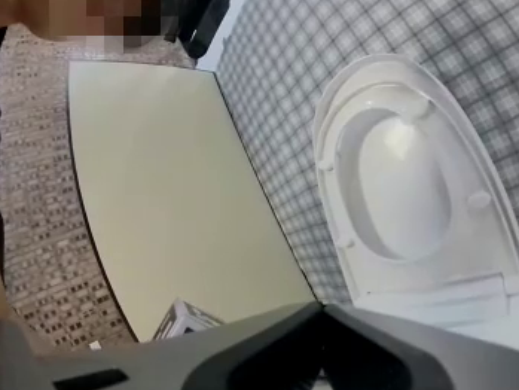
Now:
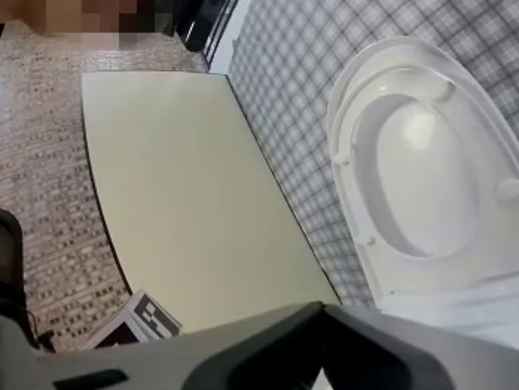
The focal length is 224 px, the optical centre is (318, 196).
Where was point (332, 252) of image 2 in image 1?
[311, 253]
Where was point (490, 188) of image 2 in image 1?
[461, 199]
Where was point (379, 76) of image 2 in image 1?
[365, 90]
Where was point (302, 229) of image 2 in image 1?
[282, 230]
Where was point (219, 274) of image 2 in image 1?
[199, 272]
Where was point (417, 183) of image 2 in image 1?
[395, 191]
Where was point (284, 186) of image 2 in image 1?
[267, 187]
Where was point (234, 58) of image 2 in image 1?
[223, 56]
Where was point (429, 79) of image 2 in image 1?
[411, 97]
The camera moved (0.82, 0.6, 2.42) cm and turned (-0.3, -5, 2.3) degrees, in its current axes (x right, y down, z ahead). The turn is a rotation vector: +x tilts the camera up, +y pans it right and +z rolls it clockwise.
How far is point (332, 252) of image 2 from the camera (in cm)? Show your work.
Same point in image 1: (311, 253)
Lens distortion: small
Corrected for the turn = (311, 253) rotated by (0.3, 5, -2.3) degrees = (333, 252)
Shift in x = 333 − 332 = 1 px, too small to triangulate
Estimated depth ≈ 110.4 cm
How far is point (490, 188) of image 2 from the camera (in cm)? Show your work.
Same point in image 1: (461, 199)
Lens distortion: too large to triangulate
Estimated depth ≈ 29.3 cm
